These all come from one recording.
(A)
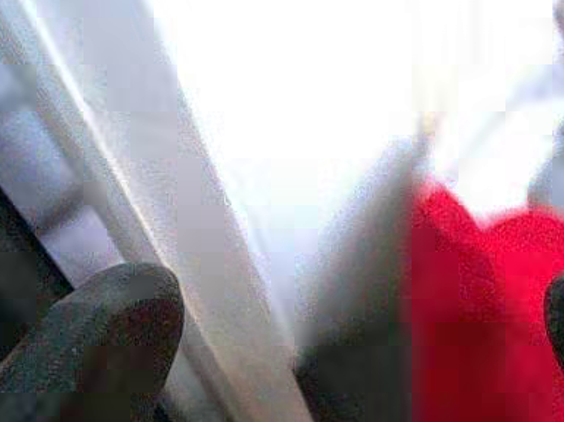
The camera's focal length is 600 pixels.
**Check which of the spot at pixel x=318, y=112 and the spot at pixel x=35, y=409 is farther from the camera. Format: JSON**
{"result": "spot at pixel x=318, y=112"}

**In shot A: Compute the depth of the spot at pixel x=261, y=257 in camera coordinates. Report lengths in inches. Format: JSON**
{"result_in": 18}

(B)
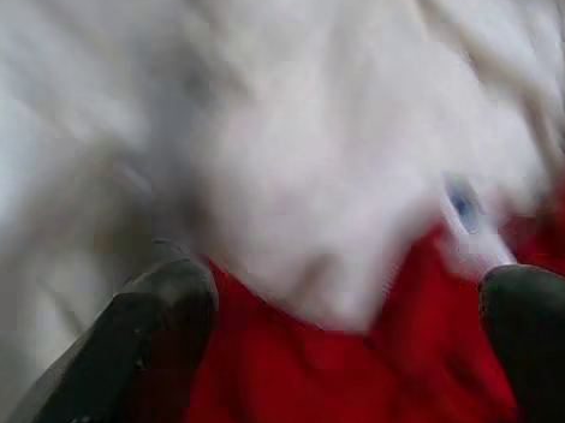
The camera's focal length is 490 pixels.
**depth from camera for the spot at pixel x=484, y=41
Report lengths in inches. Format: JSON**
{"result_in": 8}

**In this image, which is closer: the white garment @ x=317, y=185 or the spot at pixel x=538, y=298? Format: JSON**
{"result": "spot at pixel x=538, y=298"}

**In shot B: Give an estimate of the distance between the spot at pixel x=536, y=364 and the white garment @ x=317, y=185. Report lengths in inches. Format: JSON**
{"result_in": 4}

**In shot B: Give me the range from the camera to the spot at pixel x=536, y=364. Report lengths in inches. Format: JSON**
{"result_in": 3}

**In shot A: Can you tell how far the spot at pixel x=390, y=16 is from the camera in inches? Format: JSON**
{"result_in": 19}

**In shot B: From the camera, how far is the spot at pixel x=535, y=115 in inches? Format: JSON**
{"result_in": 8}

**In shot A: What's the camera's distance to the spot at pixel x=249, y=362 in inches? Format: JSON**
{"result_in": 23}

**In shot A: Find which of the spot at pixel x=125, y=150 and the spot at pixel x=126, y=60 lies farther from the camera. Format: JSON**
{"result": "spot at pixel x=125, y=150"}

